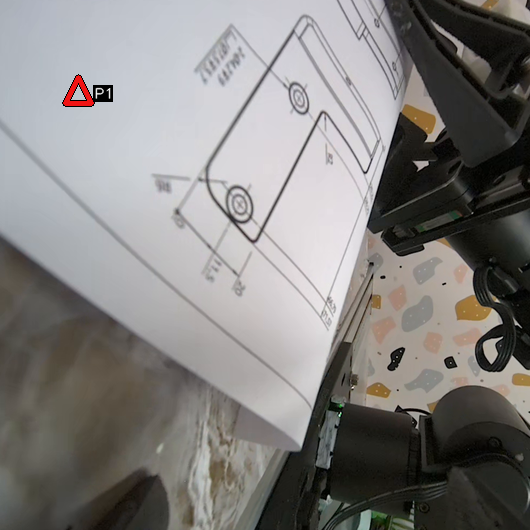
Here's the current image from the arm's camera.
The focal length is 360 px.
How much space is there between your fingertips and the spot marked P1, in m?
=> 0.095 m
